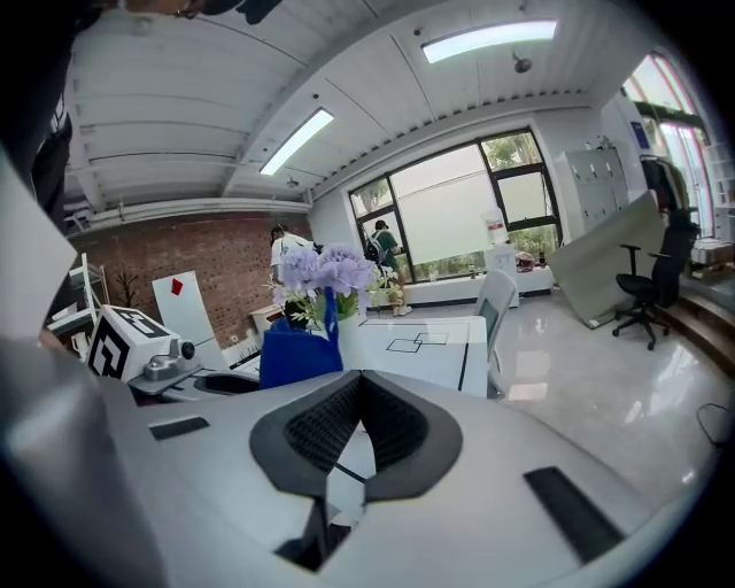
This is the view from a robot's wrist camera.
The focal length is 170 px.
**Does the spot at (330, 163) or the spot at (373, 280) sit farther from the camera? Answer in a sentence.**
The spot at (330, 163) is the farther one.

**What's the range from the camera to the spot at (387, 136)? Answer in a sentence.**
It's about 7.4 feet away.

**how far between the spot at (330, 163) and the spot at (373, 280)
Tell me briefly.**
Estimated: 11.4 feet.

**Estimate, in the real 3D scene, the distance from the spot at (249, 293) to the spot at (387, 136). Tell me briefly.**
roughly 11.7 feet

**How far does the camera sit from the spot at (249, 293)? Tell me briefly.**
Approximately 9.1 feet.

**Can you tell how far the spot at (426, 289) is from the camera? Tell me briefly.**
Roughly 9.5 feet from the viewpoint.

